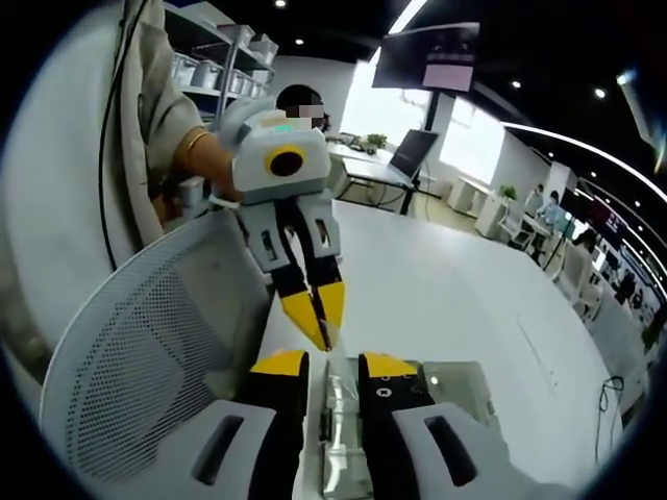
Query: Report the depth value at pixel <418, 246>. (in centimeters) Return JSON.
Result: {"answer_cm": 60.0}
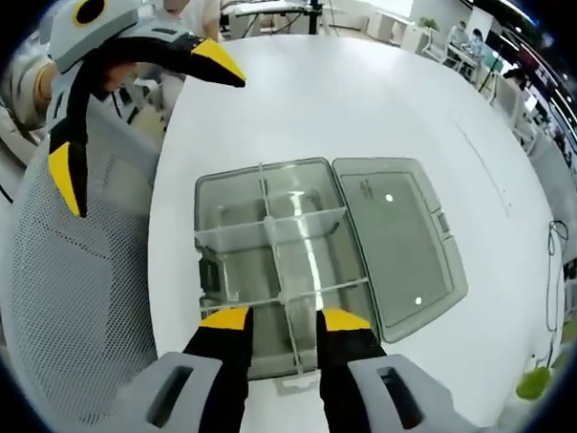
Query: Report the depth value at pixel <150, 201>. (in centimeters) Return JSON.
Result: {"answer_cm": 22.3}
